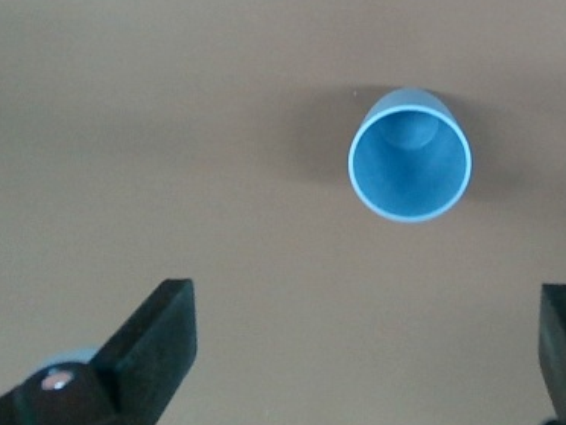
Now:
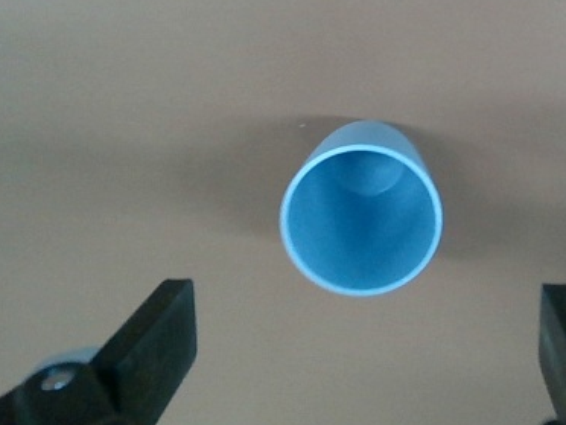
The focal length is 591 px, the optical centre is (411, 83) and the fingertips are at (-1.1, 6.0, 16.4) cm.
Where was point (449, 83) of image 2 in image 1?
[476, 56]
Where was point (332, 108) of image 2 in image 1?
[380, 79]
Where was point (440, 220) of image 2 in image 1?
[470, 165]
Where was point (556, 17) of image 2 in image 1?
[563, 1]
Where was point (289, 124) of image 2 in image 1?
[344, 92]
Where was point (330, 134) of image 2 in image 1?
[380, 99]
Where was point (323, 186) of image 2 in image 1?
[375, 142]
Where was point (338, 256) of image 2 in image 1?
[385, 202]
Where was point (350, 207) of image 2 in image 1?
[395, 160]
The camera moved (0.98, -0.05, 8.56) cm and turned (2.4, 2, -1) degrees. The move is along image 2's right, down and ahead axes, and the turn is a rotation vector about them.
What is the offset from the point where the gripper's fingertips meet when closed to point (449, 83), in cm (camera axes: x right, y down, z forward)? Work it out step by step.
Same point in image 1: (476, 56)
Lens distortion: small
Corrected for the turn = (476, 56) rotated by (-2.4, -2, 1) degrees = (455, 82)
Disparity in x = 455 − 449 = 6 px, too small to triangulate
Estimated depth ≈ 38.5 cm
Right of the camera = (x − centre x) × depth ÷ focal length = (449 − 411) × 38.5 ÷ 591 = 2.5 cm
Down from the camera = (y − centre y) × depth ÷ focal length = (83 − 83) × 38.5 ÷ 591 = 0.0 cm
Offset = (right, down, depth) − fingertips = (2.5, 0.0, 38.5) − (-1.1, 6.0, 16.4) = (3.6, -6.0, 22.1) cm
Is that point where the fingertips would close? no
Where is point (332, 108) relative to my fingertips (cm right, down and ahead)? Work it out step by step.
Same point in image 1: (380, 79)
Lens distortion: small
Corrected for the turn = (380, 79) rotated by (-2.4, -2, 1) degrees = (359, 103)
Disparity in x = 359 − 332 = 27 px
Pixels from centre = 359 − 411 = -52 px
Depth = (focal length × move right − pixels from centre × move ahead) ÷ disparity = (591 × 0.98 − (-52) × 8.56) ÷ 27 = (579.18 − (-445.12)) ÷ 27 = 1024.3 ÷ 27 = 37.9 cm
Right of the camera = (x − centre x) × depth ÷ focal length = (332 − 411) × 37.9 ÷ 591 = -5.1 cm
Down from the camera = (y − centre y) × depth ÷ focal length = (108 − 83) × 37.9 ÷ 591 = 1.6 cm
Offset = (right, down, depth) − fingertips = (-5.1, 1.6, 37.9) − (-1.1, 6.0, 16.4) = (-4.0, -4.4, 21.5) cm
Is that point where the fingertips would close? no
